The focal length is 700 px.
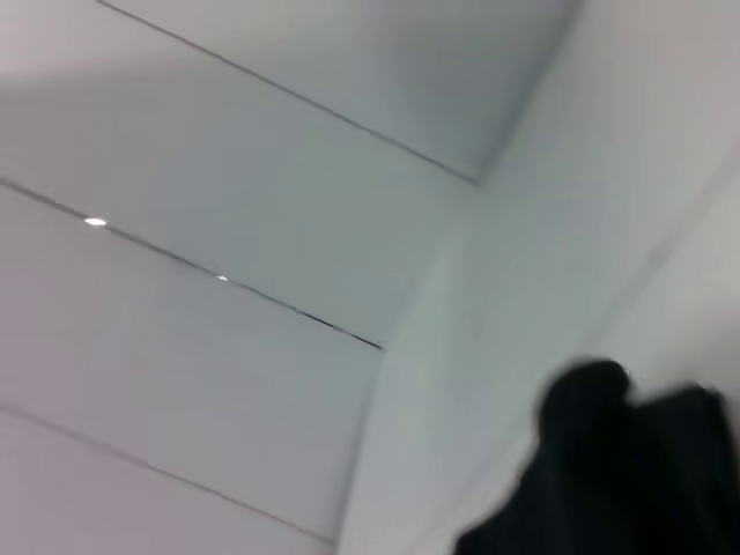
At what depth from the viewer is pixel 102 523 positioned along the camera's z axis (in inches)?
37.16

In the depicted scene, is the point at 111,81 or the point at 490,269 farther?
the point at 111,81

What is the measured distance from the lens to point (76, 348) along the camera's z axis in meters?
1.096

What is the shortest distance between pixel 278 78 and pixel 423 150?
0.791ft

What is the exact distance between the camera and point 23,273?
114.8cm

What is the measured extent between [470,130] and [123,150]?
1.840 ft

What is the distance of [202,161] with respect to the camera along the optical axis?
113.8 centimetres

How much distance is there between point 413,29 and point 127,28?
413mm

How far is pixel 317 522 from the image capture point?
1058mm

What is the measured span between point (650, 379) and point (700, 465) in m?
0.093

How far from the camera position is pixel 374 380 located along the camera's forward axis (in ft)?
4.177

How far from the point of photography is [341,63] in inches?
39.50

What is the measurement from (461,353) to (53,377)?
627 millimetres

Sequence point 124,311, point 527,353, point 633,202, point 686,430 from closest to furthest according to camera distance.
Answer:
point 686,430, point 633,202, point 527,353, point 124,311

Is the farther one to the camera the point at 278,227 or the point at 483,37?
the point at 278,227

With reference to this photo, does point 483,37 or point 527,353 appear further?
point 483,37

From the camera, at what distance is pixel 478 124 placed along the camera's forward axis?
1.033m

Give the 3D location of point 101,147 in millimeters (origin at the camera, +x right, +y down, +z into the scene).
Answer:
(-448, -215, 1149)

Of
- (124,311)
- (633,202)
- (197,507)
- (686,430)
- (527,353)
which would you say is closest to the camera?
(686,430)

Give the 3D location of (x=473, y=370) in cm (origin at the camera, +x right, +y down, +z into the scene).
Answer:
(10.3, 9.7, 74.7)

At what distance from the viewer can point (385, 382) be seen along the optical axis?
121.4cm

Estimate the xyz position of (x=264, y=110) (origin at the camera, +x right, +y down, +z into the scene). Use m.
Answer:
(-0.171, -0.257, 1.066)

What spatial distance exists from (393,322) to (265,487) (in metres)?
0.384
